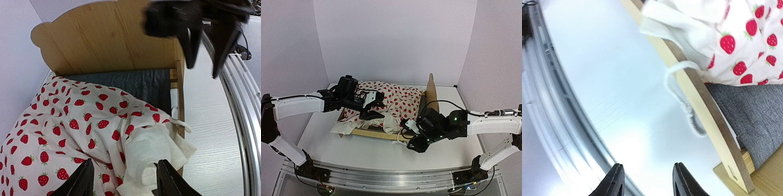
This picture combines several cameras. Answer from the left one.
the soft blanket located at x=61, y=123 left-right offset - Left 116 mm.
